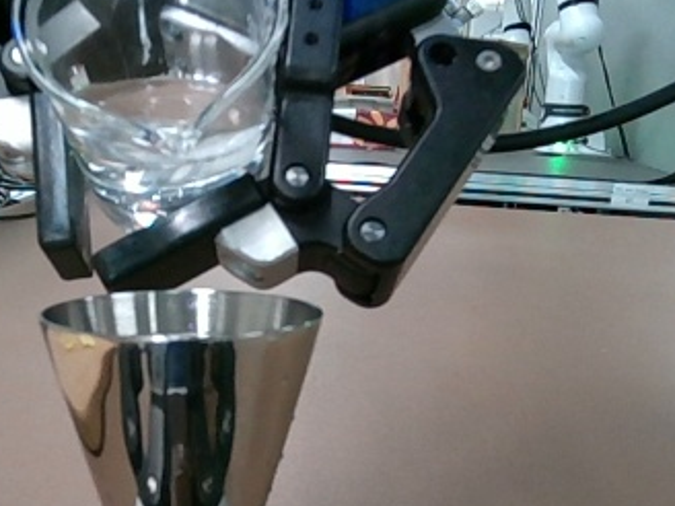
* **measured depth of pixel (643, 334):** 63.5 cm.
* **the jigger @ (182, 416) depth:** 11.2 cm.
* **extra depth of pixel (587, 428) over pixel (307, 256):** 24.6 cm.
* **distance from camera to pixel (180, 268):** 19.0 cm.
